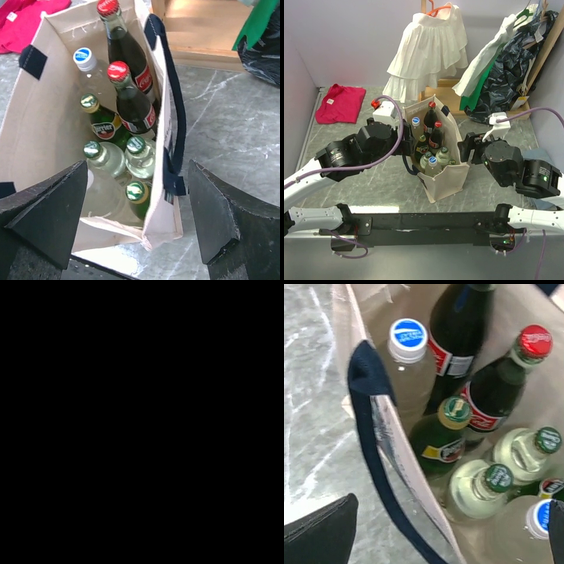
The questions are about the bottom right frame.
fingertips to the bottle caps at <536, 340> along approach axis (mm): 157
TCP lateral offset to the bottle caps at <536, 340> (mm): 58 to the right
